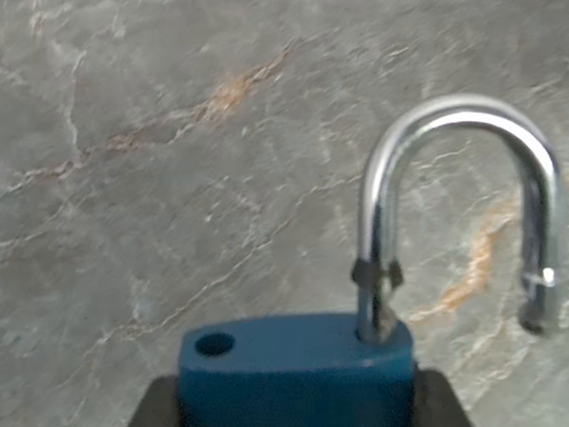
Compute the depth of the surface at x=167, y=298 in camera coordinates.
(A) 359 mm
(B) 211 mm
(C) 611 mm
(B) 211 mm
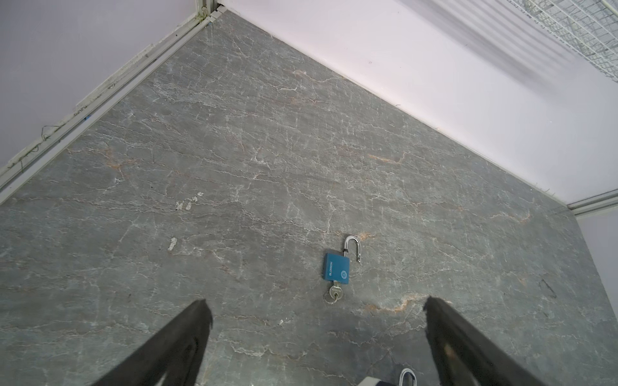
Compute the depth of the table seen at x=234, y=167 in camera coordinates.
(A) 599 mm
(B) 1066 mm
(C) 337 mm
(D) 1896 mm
(C) 337 mm
